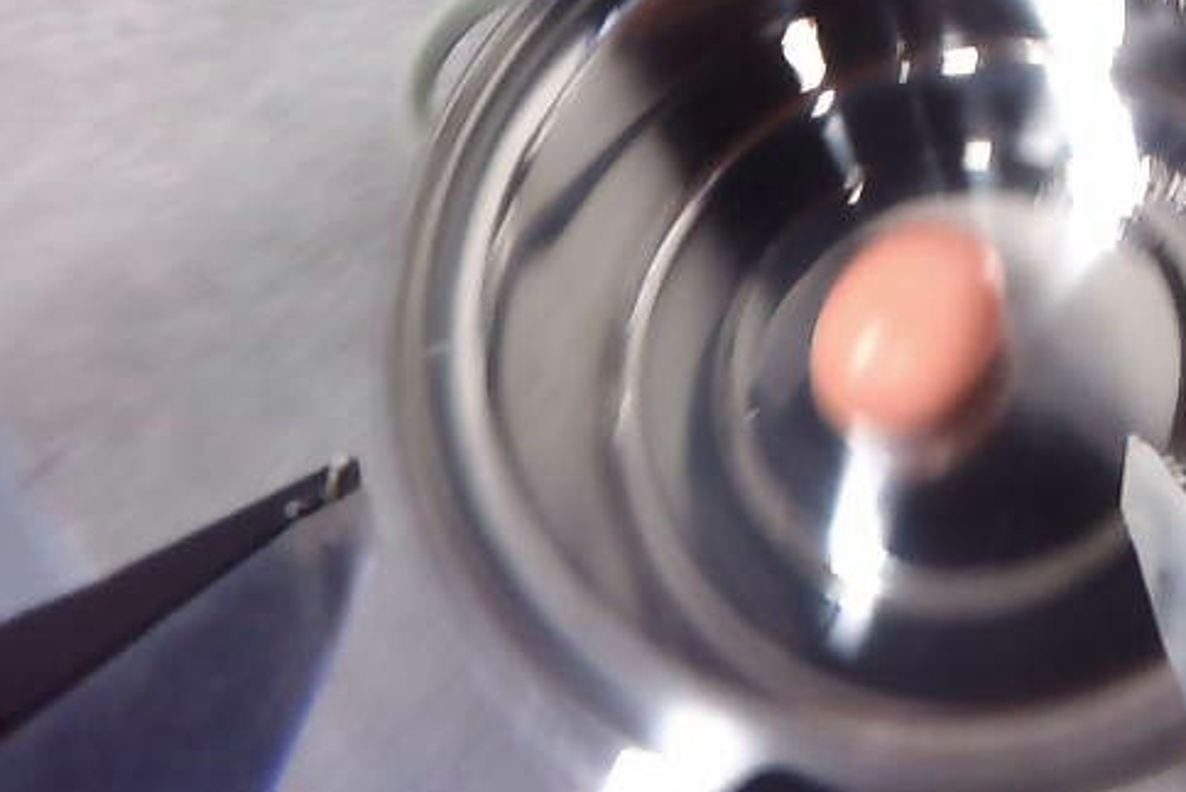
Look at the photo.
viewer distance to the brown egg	10.5in
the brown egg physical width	1.8in
